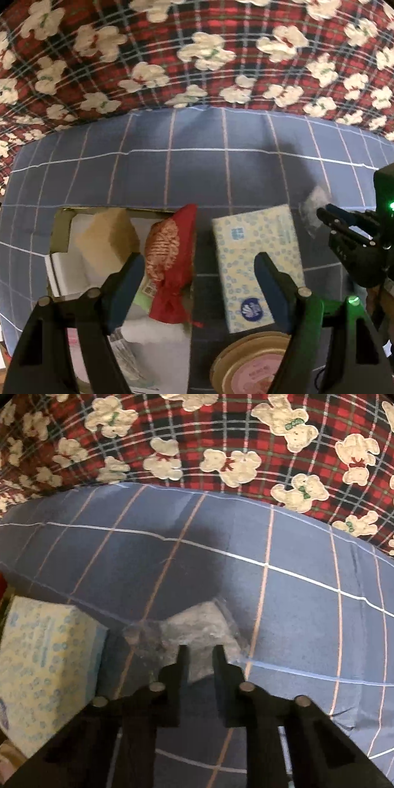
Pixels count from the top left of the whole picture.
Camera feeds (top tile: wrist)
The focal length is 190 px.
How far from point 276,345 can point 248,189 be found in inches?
8.34

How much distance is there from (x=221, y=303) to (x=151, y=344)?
107 mm

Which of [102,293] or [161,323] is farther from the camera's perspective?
[161,323]

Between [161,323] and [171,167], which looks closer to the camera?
[161,323]

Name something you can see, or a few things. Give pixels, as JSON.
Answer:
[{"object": "round tin", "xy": [253, 364]}]

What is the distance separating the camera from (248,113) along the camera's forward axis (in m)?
0.312

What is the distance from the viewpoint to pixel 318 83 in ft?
0.768

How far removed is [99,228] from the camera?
0.530 feet

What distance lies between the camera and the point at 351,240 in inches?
5.52

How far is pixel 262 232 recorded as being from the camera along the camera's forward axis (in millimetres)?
182

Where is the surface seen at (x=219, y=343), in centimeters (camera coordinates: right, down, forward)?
(3.0, 19.0, 18.3)

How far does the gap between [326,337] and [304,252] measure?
15.4 cm

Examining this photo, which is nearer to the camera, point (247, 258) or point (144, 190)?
point (247, 258)

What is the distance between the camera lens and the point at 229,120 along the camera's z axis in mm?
304

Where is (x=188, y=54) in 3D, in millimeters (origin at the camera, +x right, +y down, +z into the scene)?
(-11, -198, 200)

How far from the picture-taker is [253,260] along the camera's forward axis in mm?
173

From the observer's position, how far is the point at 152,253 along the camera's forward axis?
17.1cm

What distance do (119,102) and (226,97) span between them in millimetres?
191
